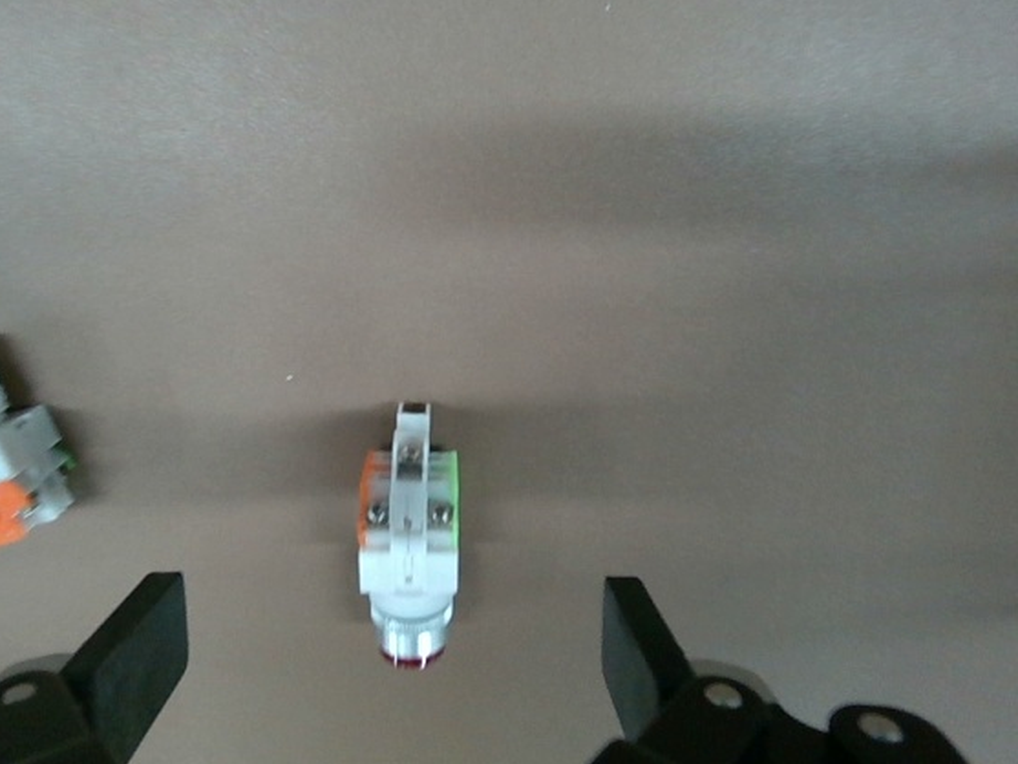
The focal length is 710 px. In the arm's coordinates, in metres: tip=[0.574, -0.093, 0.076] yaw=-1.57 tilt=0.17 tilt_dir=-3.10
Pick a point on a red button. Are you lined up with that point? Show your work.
Red button: pixel (410, 532)
Spot straight below the gripper: (402, 521)
Error right in the image ≈ 0.002 m
Error up in the image ≈ -0.003 m
Image right, in the arm's axes = (cos(yaw), sin(yaw)) = (cos(-1.57), sin(-1.57)) = (0.001, -1.000)
Image up, in the arm's axes = (-sin(yaw), cos(yaw)) = (1.000, 0.001)
Move = error right * image right + error up * image up = 0.002 * (0.001, -1.000) + (-0.003) * (1.000, 0.001) = (-0.003, -0.002) m
Goal = tip + move = (0.574, -0.093) + (-0.003, -0.002) = (0.571, -0.095) m
Distance to move = sqrt((-0.003)^2 + (-0.002)^2) = 0.004 m
Lined up (within 0.02 m)? 0.004 < 0.02, so yes
